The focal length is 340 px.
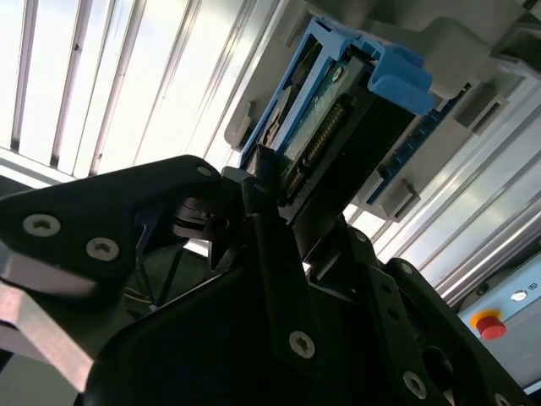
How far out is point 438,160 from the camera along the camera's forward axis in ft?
1.104

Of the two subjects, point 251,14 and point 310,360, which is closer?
point 310,360

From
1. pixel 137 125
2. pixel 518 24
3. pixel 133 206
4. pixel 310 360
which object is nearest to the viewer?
pixel 310 360

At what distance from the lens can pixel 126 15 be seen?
28.0cm

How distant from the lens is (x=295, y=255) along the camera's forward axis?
0.289 ft

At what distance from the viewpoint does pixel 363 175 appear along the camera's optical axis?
0.114m

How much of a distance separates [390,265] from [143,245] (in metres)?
0.084

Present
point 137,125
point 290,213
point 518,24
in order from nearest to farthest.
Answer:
point 290,213
point 518,24
point 137,125

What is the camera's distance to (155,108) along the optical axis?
323 millimetres

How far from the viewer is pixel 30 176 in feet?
1.193

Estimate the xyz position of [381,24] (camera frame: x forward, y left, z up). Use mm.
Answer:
(232, -79, 124)

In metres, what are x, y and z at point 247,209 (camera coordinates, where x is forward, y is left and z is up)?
(0.102, 0.007, -0.002)

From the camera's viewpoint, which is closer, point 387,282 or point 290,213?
point 387,282

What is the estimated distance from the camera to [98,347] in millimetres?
61

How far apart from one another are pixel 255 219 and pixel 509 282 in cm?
41.5

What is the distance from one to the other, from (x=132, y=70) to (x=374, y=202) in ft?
0.856

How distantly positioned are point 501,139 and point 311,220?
11.99 inches

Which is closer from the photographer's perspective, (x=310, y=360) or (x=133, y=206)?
(x=310, y=360)

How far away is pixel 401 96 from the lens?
0.098 m

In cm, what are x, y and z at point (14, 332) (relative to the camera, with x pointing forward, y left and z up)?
(7.3, 5.6, -2.9)

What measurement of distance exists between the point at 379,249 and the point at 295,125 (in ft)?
0.996

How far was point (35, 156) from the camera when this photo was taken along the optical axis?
1.158ft

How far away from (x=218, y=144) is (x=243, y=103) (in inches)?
2.03
